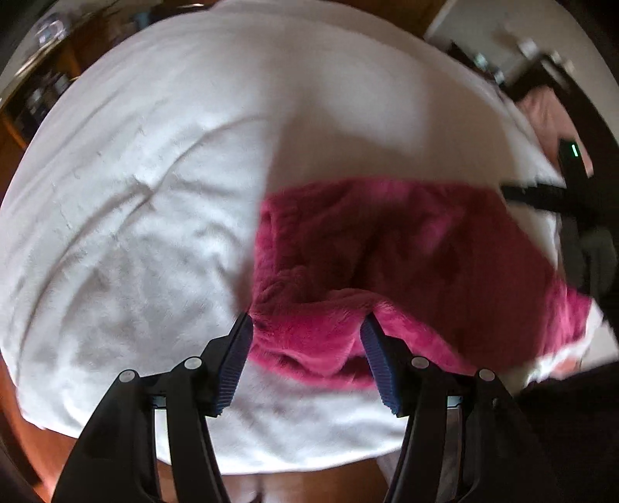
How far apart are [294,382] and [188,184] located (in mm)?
214

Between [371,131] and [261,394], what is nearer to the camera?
[261,394]

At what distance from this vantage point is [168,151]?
0.710 feet

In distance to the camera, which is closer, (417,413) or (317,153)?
(417,413)

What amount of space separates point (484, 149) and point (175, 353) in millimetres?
571

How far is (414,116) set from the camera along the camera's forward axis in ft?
0.976

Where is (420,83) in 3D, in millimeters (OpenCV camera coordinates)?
(212, -329, 325)

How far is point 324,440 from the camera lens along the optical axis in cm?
18.3

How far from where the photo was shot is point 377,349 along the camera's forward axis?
9.6 cm

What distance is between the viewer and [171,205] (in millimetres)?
202

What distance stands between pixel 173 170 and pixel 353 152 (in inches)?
7.93

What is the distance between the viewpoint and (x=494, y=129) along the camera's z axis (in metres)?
0.380

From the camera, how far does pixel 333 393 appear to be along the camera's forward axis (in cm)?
19.2

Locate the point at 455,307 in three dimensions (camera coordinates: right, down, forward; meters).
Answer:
(0.150, 0.050, 0.208)

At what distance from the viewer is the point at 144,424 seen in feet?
0.167

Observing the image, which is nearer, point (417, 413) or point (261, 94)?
point (417, 413)

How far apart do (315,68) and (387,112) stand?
0.411 ft

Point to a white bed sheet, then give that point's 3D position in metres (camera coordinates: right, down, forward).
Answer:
(135, 193), at (-0.181, -0.068, 0.196)

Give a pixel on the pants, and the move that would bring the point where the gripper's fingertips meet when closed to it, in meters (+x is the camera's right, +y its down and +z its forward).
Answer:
(387,252), offset (0.072, -0.040, 0.080)
